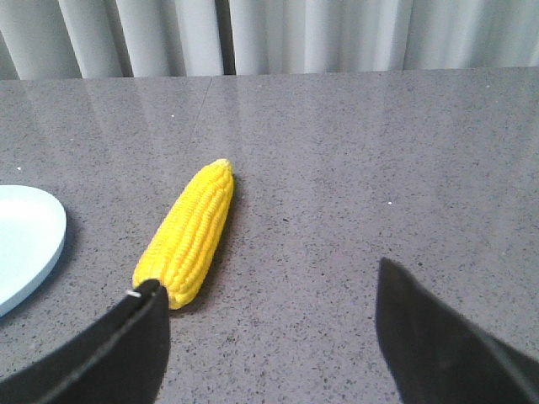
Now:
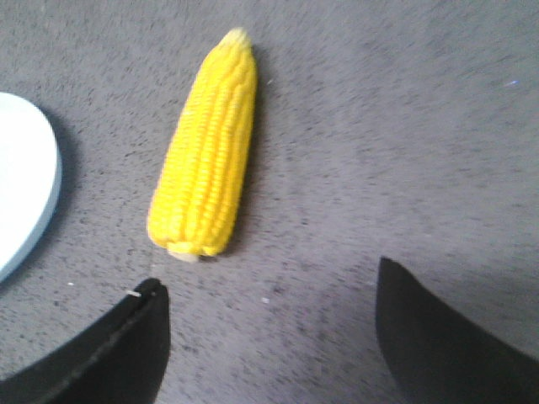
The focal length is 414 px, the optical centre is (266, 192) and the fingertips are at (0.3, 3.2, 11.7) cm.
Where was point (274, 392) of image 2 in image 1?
out of view
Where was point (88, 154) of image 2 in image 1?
[88, 237]
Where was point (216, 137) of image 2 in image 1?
[199, 217]
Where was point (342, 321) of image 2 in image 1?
[282, 363]
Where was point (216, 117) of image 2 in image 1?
[201, 205]
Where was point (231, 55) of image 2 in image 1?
[217, 171]
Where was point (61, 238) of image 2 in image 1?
[49, 296]
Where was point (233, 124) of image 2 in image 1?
[213, 211]
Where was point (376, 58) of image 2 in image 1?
[322, 188]
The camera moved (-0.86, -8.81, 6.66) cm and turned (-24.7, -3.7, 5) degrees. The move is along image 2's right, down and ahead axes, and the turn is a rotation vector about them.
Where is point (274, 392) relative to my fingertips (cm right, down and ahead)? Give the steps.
Match in image 1: out of view, so can't triangulate
Depth: about 22.9 cm
Right of the camera = (x - centre x) * depth / focal length = (274 - 266) * 22.9 / 414 = 0.4 cm
Down from the camera = (y - centre y) * depth / focal length = (392 - 192) * 22.9 / 414 = 11.1 cm
From the fingertips = (right, down, depth) - fingertips = (0.4, 11.1, 22.9) - (0.3, 3.2, 11.7) = (0.1, 7.9, 11.2) cm
Between the fingers? no
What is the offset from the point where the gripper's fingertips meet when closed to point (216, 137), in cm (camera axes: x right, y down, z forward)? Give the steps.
Match in image 1: (199, 217)
Lens distortion: small
Without the rotation = (199, 217) rotated by (24.7, 3.7, -5) degrees = (217, 37)
Shift in y = 37 - 137 = -100 px
Pixels from centre = 37 - 192 = -155 px
Depth = (focal length * move down - pixels from centre * move ahead) / shift = (414 * (-8.81) - (-155) * 6.66) / (-100) = (-3647.34 - (-1032.3)) / (-100) = -2615.04 / (-100) = 26.2 cm
Right of the camera = (x - centre x) * depth / focal length = (216 - 266) * 26.2 / 414 = -3.2 cm
Down from the camera = (y - centre y) * depth / focal length = (137 - 192) * 26.2 / 414 = -3.5 cm
From the fingertips = (right, down, depth) - fingertips = (-3.2, -3.5, 26.2) - (0.3, 3.2, 11.7) = (-3.5, -6.7, 14.5) cm
Between the fingers? no
